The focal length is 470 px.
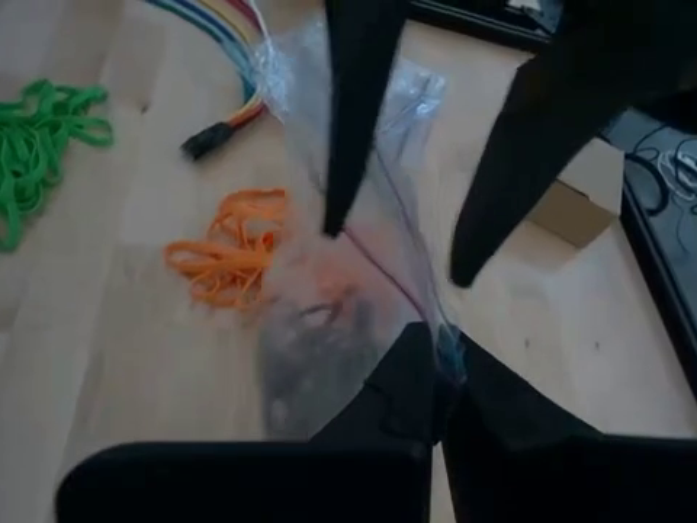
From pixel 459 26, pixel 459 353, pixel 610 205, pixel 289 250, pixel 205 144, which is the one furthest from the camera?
pixel 459 26

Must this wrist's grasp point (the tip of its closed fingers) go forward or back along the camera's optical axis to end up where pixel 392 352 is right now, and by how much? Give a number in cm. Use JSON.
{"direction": "back", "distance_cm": 2.2}

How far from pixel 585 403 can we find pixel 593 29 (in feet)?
1.09

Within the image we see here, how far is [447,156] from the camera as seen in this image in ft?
1.53

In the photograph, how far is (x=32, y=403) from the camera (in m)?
0.27

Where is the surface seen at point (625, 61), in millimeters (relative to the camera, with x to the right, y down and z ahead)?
(62, -45, 101)

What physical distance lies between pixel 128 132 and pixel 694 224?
6.805 feet

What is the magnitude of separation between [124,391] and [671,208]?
2.07 m

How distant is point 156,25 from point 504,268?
39.4 centimetres

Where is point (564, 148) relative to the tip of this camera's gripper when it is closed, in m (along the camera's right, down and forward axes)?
(0.034, -0.046, 0.001)

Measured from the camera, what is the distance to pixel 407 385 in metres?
0.07

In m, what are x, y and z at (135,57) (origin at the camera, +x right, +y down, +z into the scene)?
(-0.185, -0.179, 0.424)

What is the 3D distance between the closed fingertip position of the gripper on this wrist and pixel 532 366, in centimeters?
29.2

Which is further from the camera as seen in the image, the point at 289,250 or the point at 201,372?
the point at 289,250

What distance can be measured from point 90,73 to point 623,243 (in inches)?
20.59

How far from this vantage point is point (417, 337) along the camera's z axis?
93 mm

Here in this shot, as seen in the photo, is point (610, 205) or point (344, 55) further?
point (610, 205)

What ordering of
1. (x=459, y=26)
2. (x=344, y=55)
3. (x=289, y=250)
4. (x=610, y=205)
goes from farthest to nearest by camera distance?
(x=459, y=26)
(x=610, y=205)
(x=289, y=250)
(x=344, y=55)

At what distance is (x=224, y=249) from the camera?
336 millimetres

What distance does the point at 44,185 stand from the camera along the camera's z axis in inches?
13.11

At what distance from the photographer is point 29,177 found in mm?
314

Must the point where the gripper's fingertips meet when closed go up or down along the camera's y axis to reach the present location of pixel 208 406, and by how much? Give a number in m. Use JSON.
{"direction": "down", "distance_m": 0.068}

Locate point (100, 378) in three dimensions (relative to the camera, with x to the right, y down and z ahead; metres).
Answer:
(-0.143, 0.068, 0.281)

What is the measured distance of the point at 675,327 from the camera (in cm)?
41.4

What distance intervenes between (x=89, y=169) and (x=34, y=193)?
43 mm

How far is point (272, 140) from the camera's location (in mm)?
415

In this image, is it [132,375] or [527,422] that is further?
[132,375]
